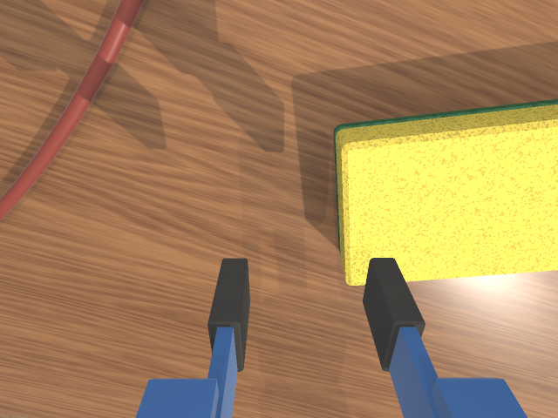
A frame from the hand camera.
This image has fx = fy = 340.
[INFO] the sponge seen at (450, 192) z distance from camera: 125 mm
[INFO] camera-to-pixel (172, 124) distance: 141 mm
[INFO] estimated depth of pixel (206, 152): 147 mm
[INFO] depth at pixel (265, 14): 121 mm
[INFO] range to pixel (444, 218): 130 mm
[INFO] sensor-to-pixel (365, 321) distance: 197 mm
[INFO] estimated depth of pixel (333, 102): 135 mm
[INFO] pixel (187, 160) depth from viewpoint: 149 mm
